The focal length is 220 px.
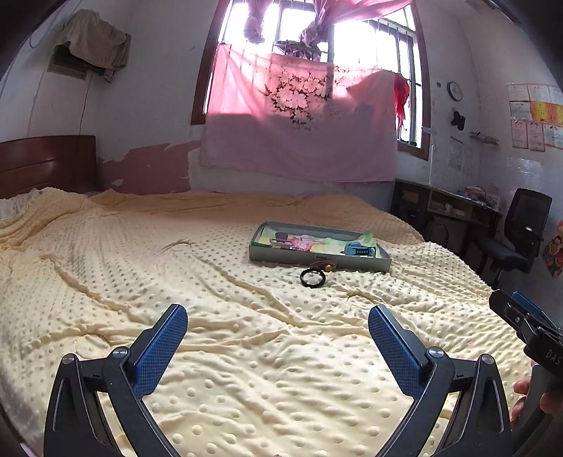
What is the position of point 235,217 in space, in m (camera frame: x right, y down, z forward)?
(-0.201, -0.132, 1.003)

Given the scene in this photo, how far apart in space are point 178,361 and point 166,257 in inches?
12.63

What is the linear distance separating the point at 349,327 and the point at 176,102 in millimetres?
1611

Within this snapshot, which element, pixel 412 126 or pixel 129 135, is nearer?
pixel 129 135

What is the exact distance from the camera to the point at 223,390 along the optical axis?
175mm

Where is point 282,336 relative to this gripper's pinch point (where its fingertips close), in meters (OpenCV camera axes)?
(0.005, 0.082, 0.129)

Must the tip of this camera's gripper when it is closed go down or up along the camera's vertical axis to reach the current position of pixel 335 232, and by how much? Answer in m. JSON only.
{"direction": "up", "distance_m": 0.078}

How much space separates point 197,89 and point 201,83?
0.149 feet

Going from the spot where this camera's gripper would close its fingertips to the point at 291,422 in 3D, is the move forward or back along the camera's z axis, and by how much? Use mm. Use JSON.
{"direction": "forward", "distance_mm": 19}

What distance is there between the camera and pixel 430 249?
1.827 ft

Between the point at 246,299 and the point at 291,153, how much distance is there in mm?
1170

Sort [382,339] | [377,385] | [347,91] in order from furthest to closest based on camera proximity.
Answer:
[347,91]
[377,385]
[382,339]

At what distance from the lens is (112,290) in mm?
289

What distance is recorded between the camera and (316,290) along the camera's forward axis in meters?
0.39

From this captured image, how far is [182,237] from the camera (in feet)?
1.88

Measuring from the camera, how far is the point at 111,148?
1.19m

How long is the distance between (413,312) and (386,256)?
0.706 feet

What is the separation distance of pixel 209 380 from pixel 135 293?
200 mm

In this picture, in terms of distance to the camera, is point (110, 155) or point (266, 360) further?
point (110, 155)

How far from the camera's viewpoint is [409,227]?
0.84 m

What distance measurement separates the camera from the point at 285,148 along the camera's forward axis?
1290mm

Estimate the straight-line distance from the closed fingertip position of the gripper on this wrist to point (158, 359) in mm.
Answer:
79

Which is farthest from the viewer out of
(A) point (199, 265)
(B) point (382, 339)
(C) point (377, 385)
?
(A) point (199, 265)

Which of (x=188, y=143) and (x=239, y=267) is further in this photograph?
(x=188, y=143)

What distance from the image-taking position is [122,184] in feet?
4.30

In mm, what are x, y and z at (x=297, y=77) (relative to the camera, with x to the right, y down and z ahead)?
(130, -1130, 1134)

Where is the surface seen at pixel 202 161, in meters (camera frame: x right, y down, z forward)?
(-0.502, -0.555, 1.295)
